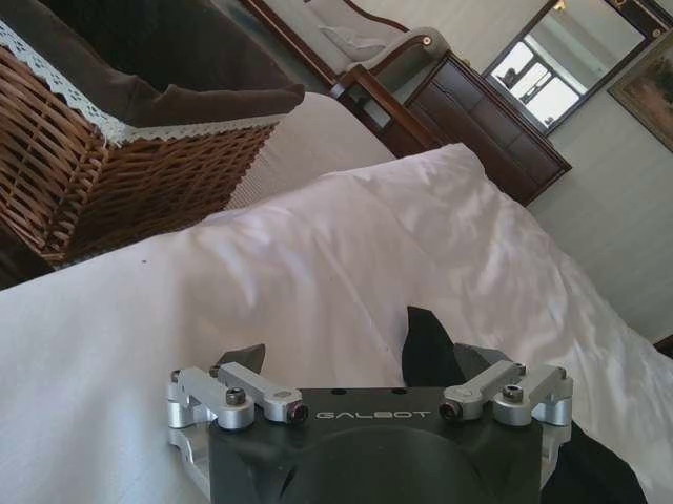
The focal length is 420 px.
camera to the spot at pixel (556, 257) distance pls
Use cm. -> 131.0 centimeters
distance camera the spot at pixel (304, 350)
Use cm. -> 25.9 centimeters
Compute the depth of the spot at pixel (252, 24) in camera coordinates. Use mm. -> 3168 millimeters
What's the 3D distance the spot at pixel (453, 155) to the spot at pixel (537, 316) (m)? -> 0.680 meters
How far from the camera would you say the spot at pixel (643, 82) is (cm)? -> 282.2 centimeters
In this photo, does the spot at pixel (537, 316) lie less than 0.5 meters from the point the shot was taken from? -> no
